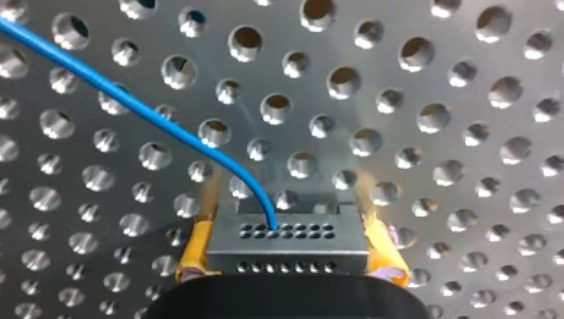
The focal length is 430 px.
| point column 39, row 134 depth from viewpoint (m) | 0.127 |
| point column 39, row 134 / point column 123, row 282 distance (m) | 0.062 |
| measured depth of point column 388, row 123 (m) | 0.127 |
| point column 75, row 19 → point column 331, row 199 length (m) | 0.089 |
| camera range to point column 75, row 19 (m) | 0.114 |
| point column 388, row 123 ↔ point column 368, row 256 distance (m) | 0.040 |
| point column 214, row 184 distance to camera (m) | 0.136 |
